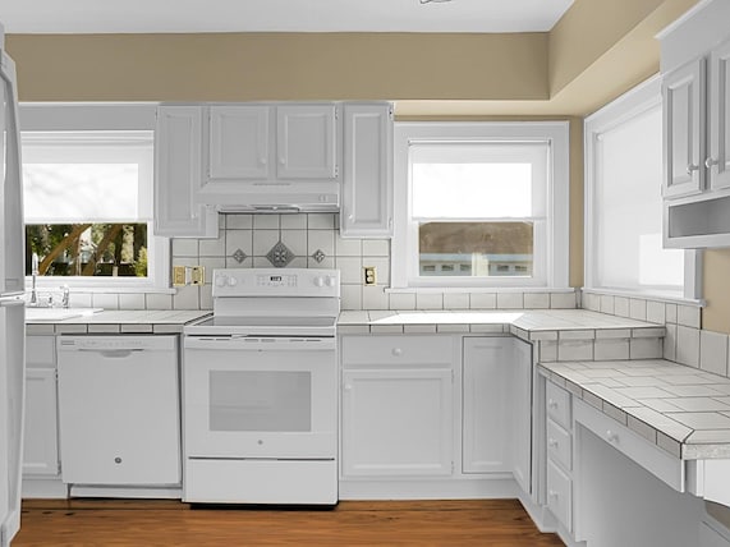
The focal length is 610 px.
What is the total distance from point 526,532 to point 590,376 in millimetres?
892

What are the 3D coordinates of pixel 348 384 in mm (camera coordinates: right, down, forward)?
(-83, 549, 3042)

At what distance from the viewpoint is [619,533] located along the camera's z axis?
7.78ft

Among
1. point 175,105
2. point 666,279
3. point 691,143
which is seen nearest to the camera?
point 691,143

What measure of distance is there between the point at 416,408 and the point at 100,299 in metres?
2.03

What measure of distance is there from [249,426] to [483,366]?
120 centimetres

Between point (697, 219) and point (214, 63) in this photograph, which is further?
point (214, 63)

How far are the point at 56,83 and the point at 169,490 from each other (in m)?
2.26

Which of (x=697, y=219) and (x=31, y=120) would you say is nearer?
(x=697, y=219)

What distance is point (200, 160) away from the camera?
3.36 meters

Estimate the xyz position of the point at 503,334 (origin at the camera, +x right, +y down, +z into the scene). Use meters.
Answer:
(0.69, 0.30, 3.08)

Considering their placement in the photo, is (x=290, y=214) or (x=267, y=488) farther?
(x=290, y=214)

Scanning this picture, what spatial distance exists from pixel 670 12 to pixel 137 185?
9.67 ft

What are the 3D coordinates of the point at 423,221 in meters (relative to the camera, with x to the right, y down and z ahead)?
(0.36, -0.32, 3.75)

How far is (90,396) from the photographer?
304cm

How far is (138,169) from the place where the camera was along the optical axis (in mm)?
3720

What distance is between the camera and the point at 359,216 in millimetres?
3375

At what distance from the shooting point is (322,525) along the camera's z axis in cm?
286

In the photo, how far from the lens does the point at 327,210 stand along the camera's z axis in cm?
359

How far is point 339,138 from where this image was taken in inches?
132

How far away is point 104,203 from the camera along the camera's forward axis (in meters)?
3.74

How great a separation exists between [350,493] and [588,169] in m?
2.28

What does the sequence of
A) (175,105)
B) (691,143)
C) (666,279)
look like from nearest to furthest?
(691,143) < (666,279) < (175,105)
